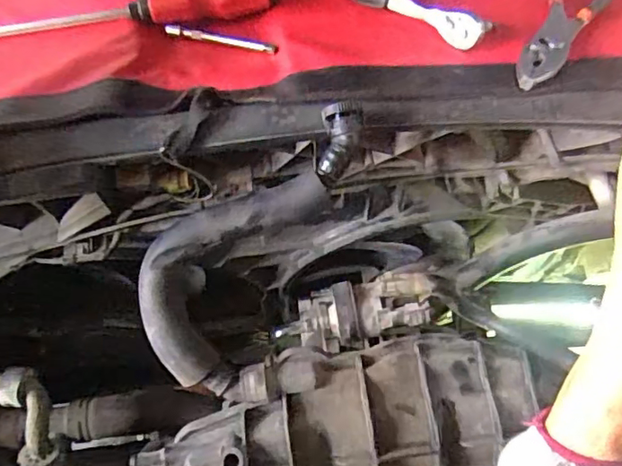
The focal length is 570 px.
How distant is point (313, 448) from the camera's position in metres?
0.410

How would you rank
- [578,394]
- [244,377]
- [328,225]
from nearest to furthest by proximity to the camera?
[578,394] < [244,377] < [328,225]

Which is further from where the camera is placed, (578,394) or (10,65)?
(10,65)

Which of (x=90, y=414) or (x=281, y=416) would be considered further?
(x=90, y=414)

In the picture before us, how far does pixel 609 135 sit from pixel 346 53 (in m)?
0.215

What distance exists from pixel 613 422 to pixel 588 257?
53.0cm

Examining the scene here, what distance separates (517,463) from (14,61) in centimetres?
48.4

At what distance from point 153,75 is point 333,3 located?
0.554 ft

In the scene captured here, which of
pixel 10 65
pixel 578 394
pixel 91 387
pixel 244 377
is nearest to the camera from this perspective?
pixel 578 394

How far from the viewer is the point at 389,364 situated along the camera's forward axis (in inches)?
16.19

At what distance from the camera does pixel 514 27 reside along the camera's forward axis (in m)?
0.475

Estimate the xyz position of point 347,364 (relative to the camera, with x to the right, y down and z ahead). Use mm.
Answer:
(27, 95, 413)

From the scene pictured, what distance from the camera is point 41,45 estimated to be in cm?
48.3

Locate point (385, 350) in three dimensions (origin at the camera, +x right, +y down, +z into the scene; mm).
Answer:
(54, 86, 416)

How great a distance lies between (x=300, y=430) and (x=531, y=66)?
31.3cm

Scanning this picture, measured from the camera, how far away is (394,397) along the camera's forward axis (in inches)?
16.02

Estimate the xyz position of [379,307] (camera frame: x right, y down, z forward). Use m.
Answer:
(0.048, 0.052, 0.398)

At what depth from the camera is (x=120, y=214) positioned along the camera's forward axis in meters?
0.451

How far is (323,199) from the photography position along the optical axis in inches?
15.36

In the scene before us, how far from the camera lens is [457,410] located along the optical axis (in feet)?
1.333

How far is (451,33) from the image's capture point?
44.8 cm

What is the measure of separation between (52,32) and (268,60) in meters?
0.191
